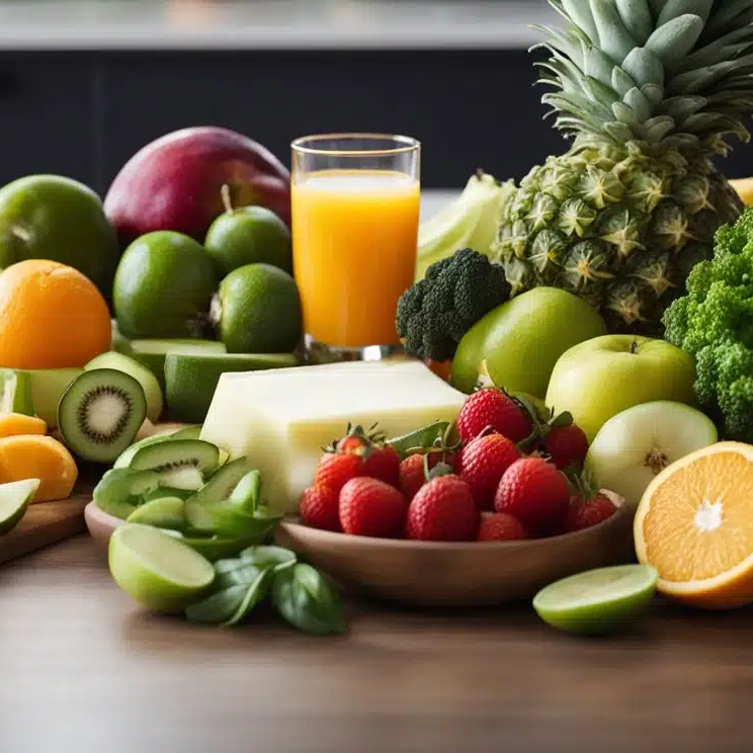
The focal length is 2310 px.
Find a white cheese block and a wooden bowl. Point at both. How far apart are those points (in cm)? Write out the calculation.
White cheese block: at (319, 416), depth ≈ 107.2 cm
Wooden bowl: at (459, 564), depth ≈ 98.6 cm
Offset across the image ≈ 8.2 cm
Depth offset = 107.2 - 98.6 = 8.6 cm
Straight-line distance = √(offset across the image² + depth offset²) = √(8.2² + 8.6²) = 11.9 cm
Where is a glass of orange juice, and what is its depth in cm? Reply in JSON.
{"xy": [355, 240], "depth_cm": 130.9}
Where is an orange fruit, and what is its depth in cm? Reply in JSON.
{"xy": [718, 525], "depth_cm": 100.6}
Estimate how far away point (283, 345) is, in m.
1.292
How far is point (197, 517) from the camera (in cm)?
103.0
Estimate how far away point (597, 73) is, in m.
1.282
